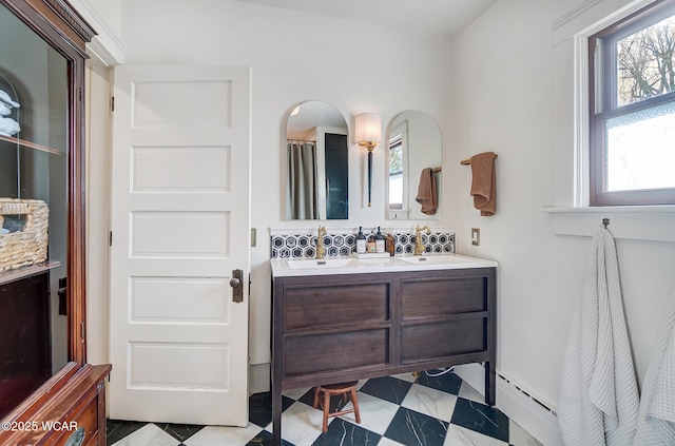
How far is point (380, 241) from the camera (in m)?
2.164
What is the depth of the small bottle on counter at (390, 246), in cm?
222.8
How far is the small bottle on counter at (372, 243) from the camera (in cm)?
216.6
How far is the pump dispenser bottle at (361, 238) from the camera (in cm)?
215.0
